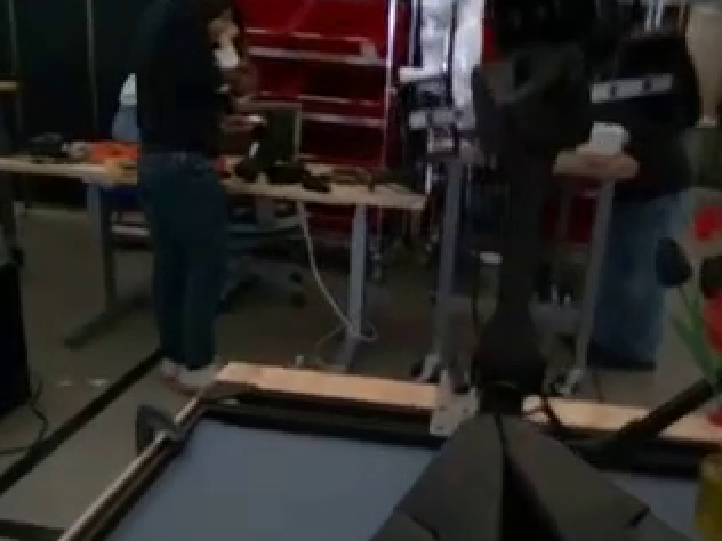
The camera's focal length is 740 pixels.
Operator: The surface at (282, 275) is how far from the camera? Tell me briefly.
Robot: Looks like 4.38m.
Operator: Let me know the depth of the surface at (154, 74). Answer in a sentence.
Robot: The camera is 2.56m from the surface at (154, 74).
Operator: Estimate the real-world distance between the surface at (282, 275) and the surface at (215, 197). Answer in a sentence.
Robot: I get 1.72m.
